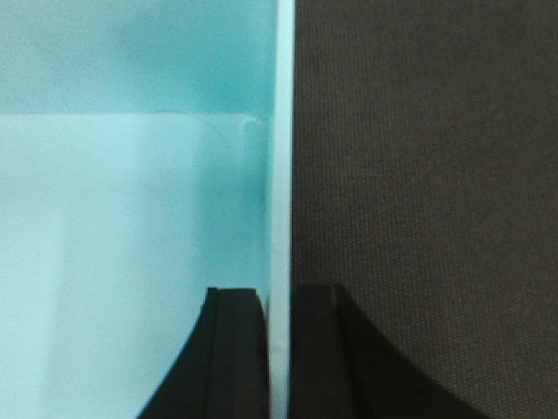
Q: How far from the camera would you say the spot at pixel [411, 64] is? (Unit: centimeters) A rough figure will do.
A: Around 27 centimeters.
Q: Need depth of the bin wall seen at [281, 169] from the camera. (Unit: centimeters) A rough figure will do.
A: Depth: 11 centimeters.
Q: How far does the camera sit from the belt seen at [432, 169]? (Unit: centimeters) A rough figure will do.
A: Roughly 25 centimeters from the viewpoint.
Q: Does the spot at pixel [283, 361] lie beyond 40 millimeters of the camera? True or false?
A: true
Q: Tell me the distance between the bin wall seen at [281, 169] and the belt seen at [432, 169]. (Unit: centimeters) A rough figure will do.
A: Straight line: 17 centimeters.
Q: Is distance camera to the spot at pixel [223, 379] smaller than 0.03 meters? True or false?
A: false
